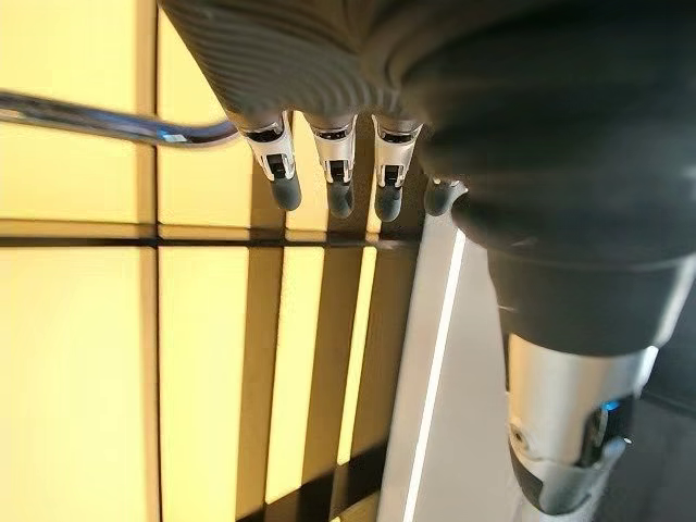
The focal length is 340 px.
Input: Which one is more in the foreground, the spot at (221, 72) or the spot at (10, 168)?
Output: spot at (221, 72)
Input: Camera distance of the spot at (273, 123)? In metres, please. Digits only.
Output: 0.11
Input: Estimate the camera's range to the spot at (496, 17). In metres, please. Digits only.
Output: 0.05
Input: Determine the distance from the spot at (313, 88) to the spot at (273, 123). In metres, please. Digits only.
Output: 0.03
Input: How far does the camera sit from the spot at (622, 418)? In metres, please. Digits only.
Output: 0.07
